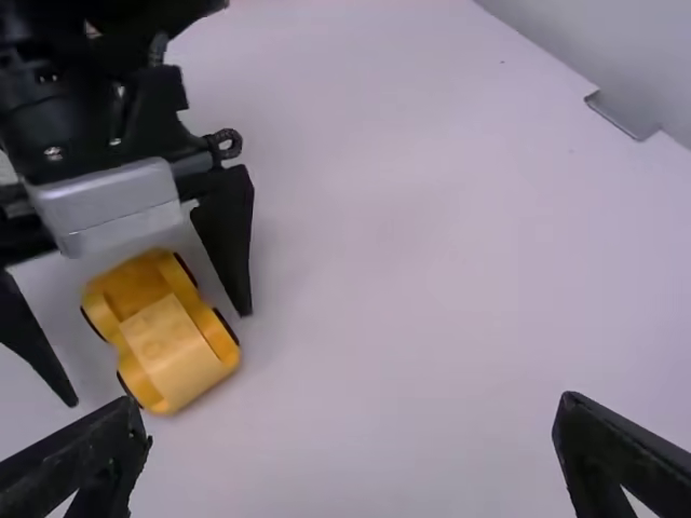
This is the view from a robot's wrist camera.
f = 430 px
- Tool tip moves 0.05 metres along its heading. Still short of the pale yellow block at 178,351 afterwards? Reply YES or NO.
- YES.
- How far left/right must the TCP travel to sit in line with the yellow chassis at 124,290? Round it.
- Roughly 0.13 metres left.
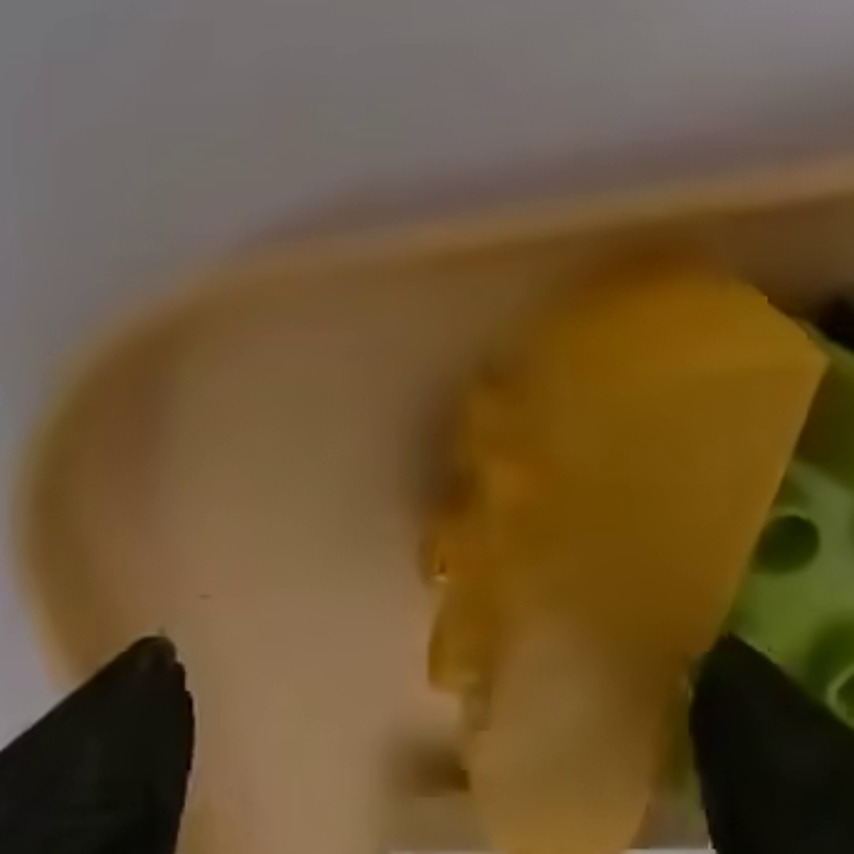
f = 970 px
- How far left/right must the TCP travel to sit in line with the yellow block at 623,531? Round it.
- Roughly 0.02 metres right.
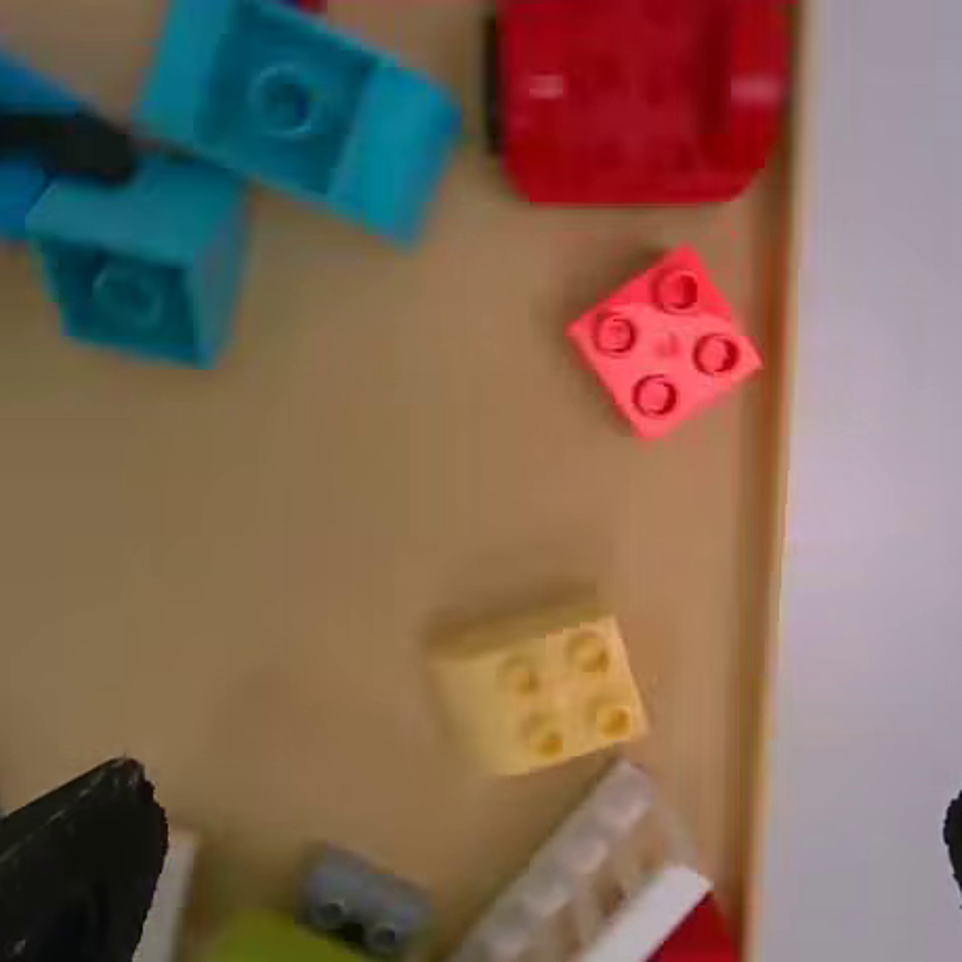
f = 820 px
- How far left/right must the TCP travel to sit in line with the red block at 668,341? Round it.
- Roughly 0.03 metres right.
